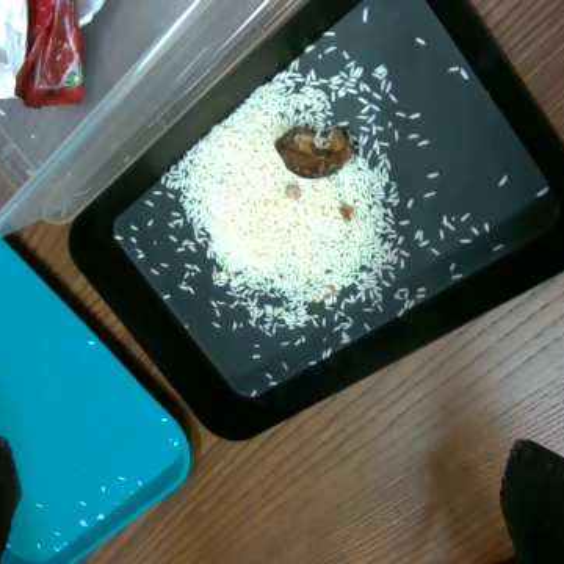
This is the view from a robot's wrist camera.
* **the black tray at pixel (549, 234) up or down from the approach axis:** down
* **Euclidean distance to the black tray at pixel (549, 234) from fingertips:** 10.3 inches
